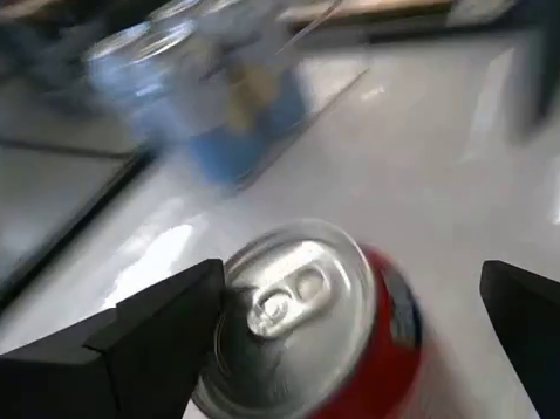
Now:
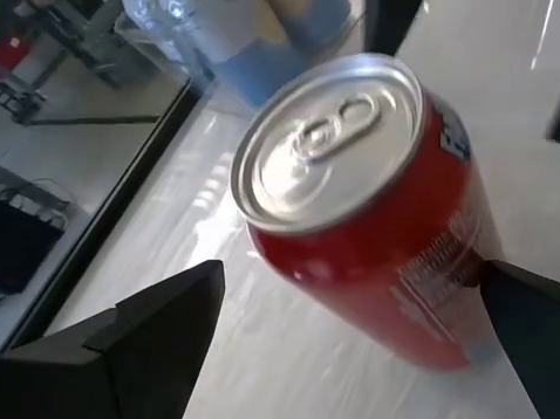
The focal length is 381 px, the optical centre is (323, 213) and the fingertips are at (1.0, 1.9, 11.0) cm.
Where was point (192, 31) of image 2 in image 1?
[163, 106]
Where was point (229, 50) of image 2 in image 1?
[196, 129]
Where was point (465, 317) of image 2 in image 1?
out of view
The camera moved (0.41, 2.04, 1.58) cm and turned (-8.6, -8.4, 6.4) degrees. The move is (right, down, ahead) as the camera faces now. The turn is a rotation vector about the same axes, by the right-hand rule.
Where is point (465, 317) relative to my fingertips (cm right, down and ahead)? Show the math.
Match in image 1: out of view, so can't triangulate
Depth ≈ 11.8 cm
Right of the camera = (x - centre x) * depth / focal length = (465 - 323) * 11.8 / 381 = 4.4 cm
Down from the camera = (y - centre y) * depth / focal length = (317 - 213) * 11.8 / 381 = 3.2 cm
Offset = (right, down, depth) - fingertips = (4.4, 3.2, 11.8) - (1.0, 1.9, 11.0) = (3.4, 1.3, 0.8) cm
Between the fingers? maybe
